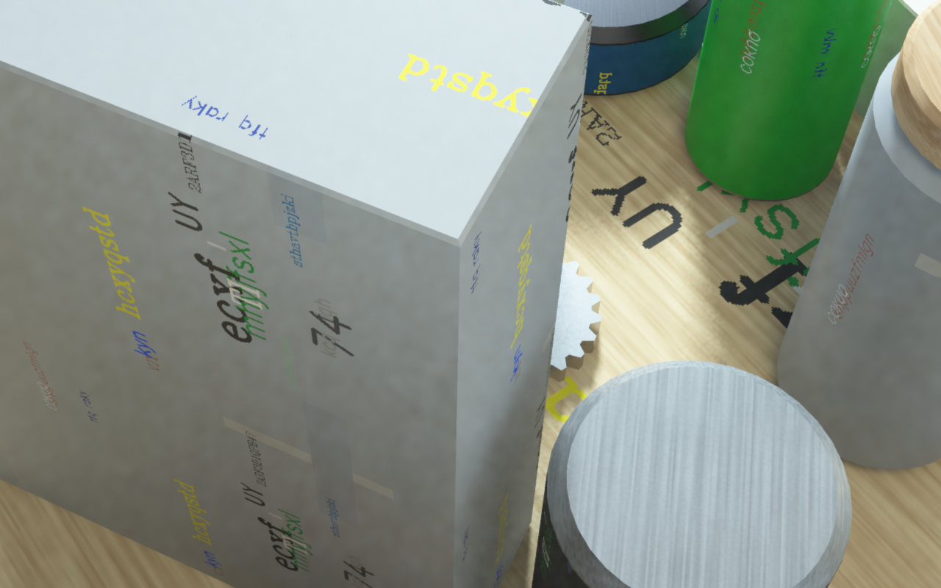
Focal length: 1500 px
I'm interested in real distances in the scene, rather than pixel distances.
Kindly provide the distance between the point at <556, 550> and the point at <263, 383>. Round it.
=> ~7 cm
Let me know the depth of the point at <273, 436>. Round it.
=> ~33 cm
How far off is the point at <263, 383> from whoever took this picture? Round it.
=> ~31 cm
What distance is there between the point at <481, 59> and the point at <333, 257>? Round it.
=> ~4 cm
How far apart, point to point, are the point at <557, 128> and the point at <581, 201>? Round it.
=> ~24 cm
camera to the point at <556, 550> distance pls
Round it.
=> ~32 cm
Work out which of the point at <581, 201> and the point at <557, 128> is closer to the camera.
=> The point at <557, 128>
